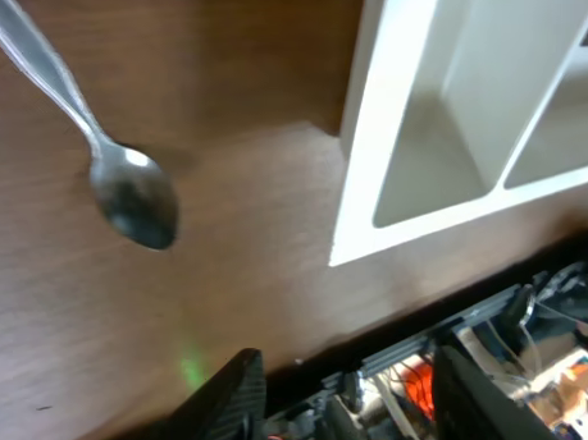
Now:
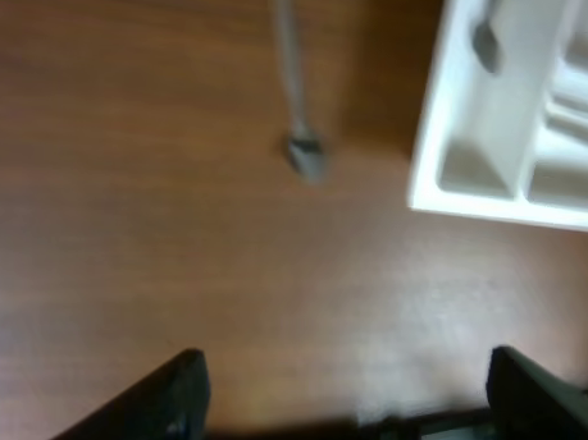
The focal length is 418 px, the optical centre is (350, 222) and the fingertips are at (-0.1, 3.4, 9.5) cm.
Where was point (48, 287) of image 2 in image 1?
out of view
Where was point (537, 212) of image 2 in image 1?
[512, 196]
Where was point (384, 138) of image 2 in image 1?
[283, 119]
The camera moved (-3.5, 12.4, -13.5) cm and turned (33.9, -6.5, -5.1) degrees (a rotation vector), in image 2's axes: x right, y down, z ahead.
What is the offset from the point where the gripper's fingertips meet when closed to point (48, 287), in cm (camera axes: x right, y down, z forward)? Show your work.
Match in image 1: out of view, so can't triangulate
Estimated depth: about 25.7 cm
Right of the camera: about -18.9 cm
Down from the camera: about 4.0 cm
Offset = (right, down, depth) - fingertips = (-18.9, 4.0, 25.7) - (-0.1, 3.4, 9.5) = (-18.8, 0.6, 16.2) cm
Would closing now pinch that exact spot? no
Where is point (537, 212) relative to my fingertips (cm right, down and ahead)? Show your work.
Match in image 1: (512, 196)
Lens distortion: small
Corrected for the turn = (512, 196) rotated by (-33.9, 6.5, 5.1) degrees = (594, 496)
Shift in y = 496 - 212 = 284 px
Pixels from centre = 496 - 222 = 274 px
Depth = (focal length * move down - pixels from centre * move ahead) / shift = (418 * 12.4 - 274 * (-13.5)) / 284 = (5183.2 - (-3699)) / 284 = 8882.2 / 284 = 31.3 cm
Right of the camera = (x - centre x) * depth / focal length = (537 - 350) * 31.3 / 418 = 14.0 cm
Down from the camera = (y - centre y) * depth / focal length = (212 - 222) * 31.3 / 418 = -0.7 cm
Offset = (right, down, depth) - fingertips = (14.0, -0.7, 31.3) - (-0.1, 3.4, 9.5) = (14.1, -4.1, 21.8) cm
Would closing now pinch that exact spot? no
